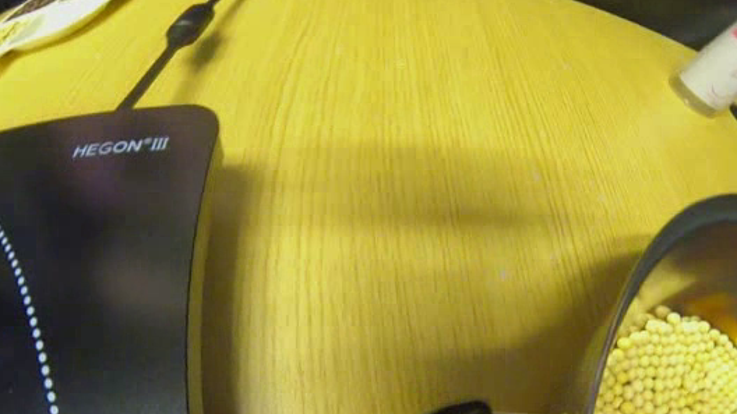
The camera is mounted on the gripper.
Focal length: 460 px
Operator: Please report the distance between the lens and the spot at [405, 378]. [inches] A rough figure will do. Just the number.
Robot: 6
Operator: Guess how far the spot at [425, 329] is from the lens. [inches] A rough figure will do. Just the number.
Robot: 7
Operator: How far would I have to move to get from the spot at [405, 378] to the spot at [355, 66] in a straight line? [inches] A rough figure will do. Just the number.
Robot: 7
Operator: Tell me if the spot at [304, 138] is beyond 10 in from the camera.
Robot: no
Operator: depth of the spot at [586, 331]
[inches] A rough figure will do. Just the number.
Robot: 7
